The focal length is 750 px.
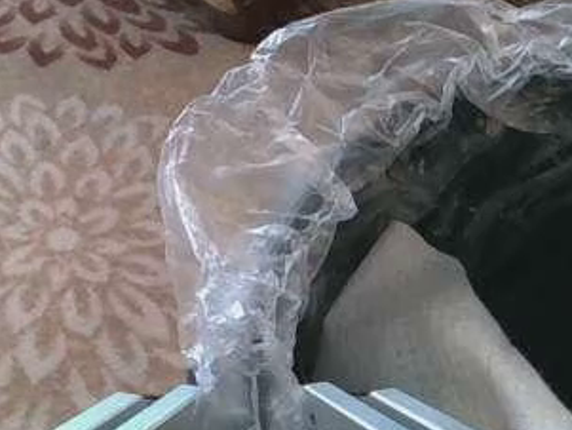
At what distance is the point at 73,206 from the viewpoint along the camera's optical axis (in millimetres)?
748

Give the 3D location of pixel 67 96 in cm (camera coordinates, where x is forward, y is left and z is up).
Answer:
(87.1, 26.2, 14.2)

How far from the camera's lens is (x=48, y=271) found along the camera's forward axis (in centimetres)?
68.4

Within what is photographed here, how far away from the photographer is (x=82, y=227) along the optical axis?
733 millimetres

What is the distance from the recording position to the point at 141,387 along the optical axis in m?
0.622

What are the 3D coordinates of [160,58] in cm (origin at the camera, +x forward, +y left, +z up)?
(97.4, 16.7, 20.8)

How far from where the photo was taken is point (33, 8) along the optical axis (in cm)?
98.4

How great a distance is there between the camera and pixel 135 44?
98.2cm

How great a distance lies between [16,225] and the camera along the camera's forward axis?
713mm

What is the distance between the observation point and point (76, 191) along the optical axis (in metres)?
0.765

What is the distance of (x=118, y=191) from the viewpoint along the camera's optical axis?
78.1cm

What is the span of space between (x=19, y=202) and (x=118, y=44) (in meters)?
0.324

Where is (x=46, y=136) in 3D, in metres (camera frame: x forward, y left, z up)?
(0.813, 0.269, 0.089)
